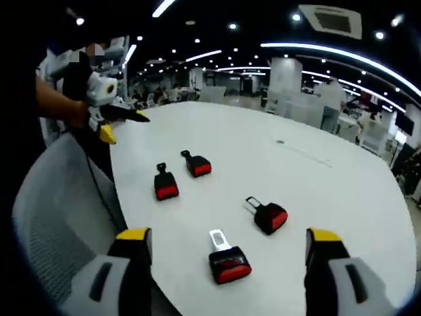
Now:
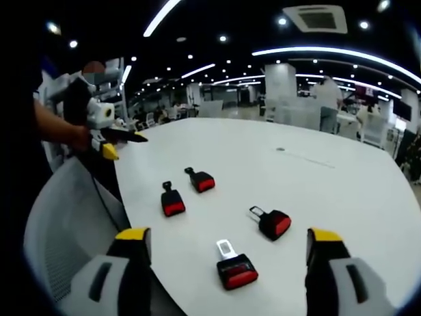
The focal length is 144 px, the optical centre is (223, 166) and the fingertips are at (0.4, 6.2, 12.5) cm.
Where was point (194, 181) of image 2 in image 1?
[190, 165]
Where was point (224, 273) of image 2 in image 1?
[216, 266]
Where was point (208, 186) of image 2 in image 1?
[204, 171]
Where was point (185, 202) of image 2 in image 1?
[179, 186]
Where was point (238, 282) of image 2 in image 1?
[230, 276]
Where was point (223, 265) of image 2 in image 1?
[216, 257]
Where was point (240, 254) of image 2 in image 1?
[234, 247]
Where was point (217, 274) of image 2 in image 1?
[209, 266]
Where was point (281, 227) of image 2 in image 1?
[277, 221]
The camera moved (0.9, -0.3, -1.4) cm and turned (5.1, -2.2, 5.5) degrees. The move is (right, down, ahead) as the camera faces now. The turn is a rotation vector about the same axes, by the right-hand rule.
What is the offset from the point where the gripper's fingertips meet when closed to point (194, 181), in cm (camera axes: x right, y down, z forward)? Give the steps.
In image 1: (190, 165)
Lens distortion: small
Without the rotation = (190, 165) rotated by (-5.1, 2.2, -5.5) degrees = (196, 181)
Parallax in x = 196 - 194 = 2 px, too small to triangulate
Depth by eye ~ 37.8 cm
Right of the camera ~ -7.8 cm
Down from the camera ~ 4.0 cm
Offset = (right, down, depth) - fingertips = (-7.8, 4.0, 37.8) - (0.4, 6.2, 12.5) = (-8.2, -2.2, 25.3) cm
Between the fingers? no
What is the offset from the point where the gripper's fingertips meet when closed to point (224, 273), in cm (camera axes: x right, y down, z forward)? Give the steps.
In image 1: (216, 266)
Lens distortion: too large to triangulate
Depth by eye ~ 15.6 cm
Right of the camera ~ 0.1 cm
Down from the camera ~ 14.5 cm
Offset = (right, down, depth) - fingertips = (0.1, 14.5, 15.6) - (0.4, 6.2, 12.5) = (-0.3, 8.3, 3.1) cm
Between the fingers? no
